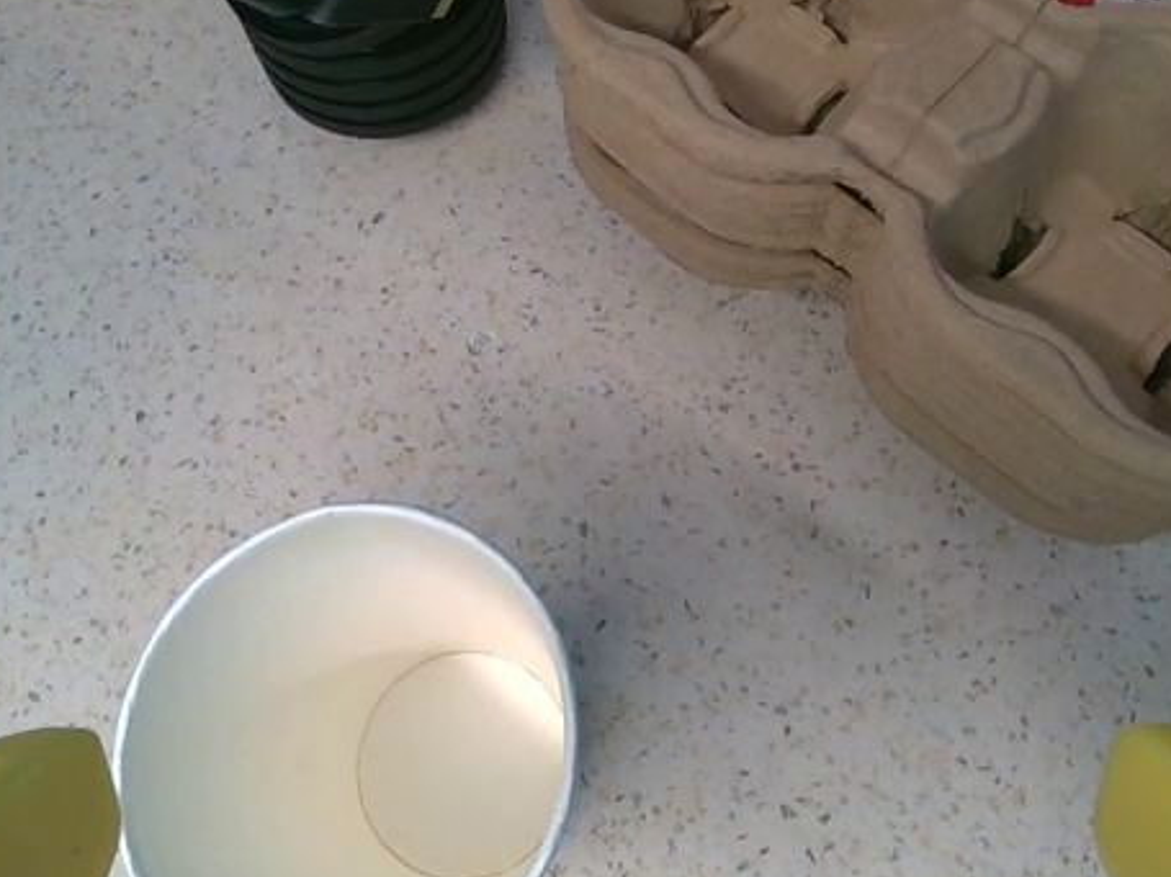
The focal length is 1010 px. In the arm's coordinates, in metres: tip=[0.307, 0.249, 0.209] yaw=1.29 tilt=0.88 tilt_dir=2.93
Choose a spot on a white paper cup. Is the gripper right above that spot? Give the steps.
White paper cup: at (346, 741)
Where the gripper would land: (663, 824)
Gap right in the image ≈ -0.090 m
Gap up in the image ≈ 0.022 m
Image right, in the arm's axes = (cos(yaw), sin(yaw)) = (cos(1.29), sin(1.29)) = (0.277, 0.961)
Image up, in the arm's axes = (-sin(yaw), cos(yaw)) = (-0.961, 0.277)
Move = gap right × image right + gap up × image up = -0.090 × (0.277, 0.961) + 0.022 × (-0.961, 0.277) = (-0.046, -0.080) m
New position = tip + move = (0.307, 0.249) + (-0.046, -0.080) = (0.261, 0.169) m
Distance to move = √((-0.046)² + (-0.080)²) = 0.092 m
Lined up (within 0.02 m)? 0.092 ≥ 0.02, so no
